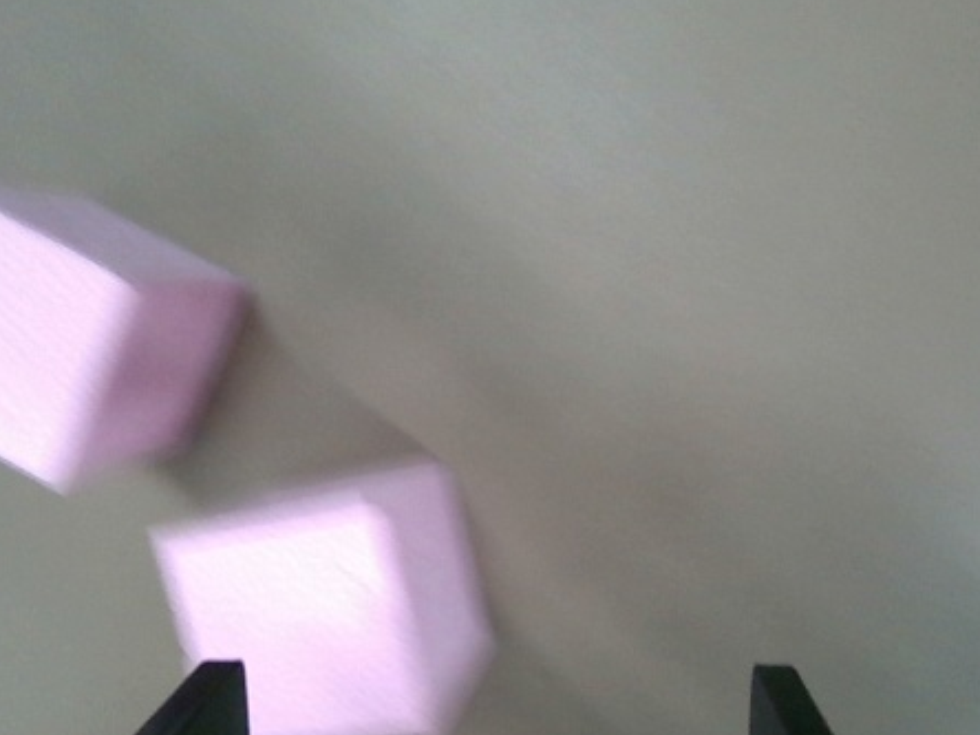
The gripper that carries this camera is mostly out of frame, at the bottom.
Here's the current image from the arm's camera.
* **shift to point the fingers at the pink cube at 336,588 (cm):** left 4.4, then up 0.8
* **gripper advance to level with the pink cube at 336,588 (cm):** 5.1
